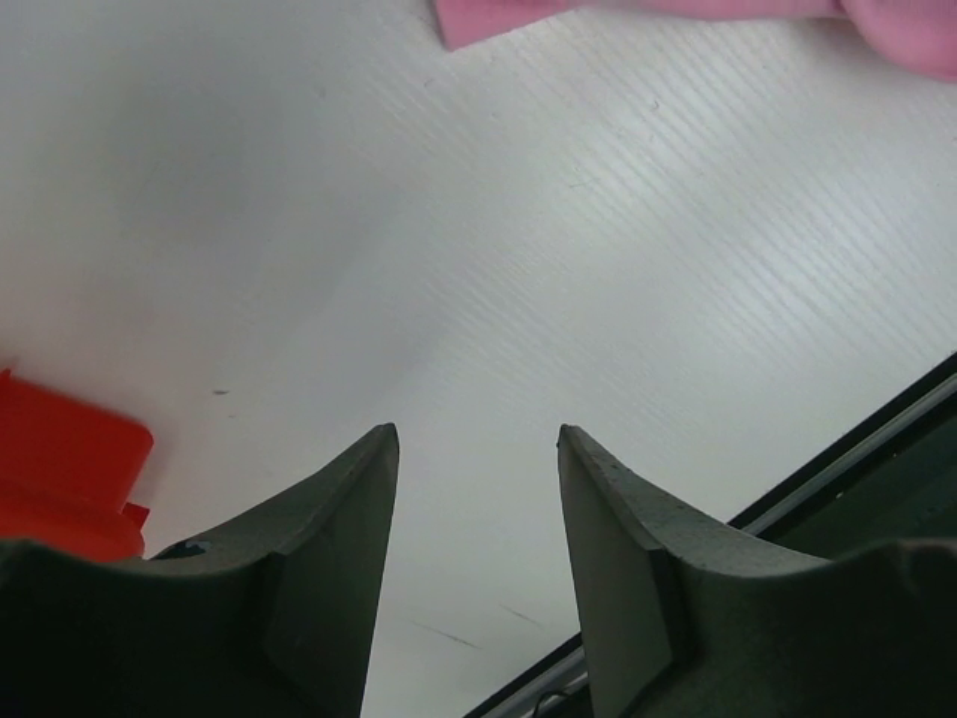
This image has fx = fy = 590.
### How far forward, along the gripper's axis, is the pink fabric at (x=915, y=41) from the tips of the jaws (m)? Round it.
0.14

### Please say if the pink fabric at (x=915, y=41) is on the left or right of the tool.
right

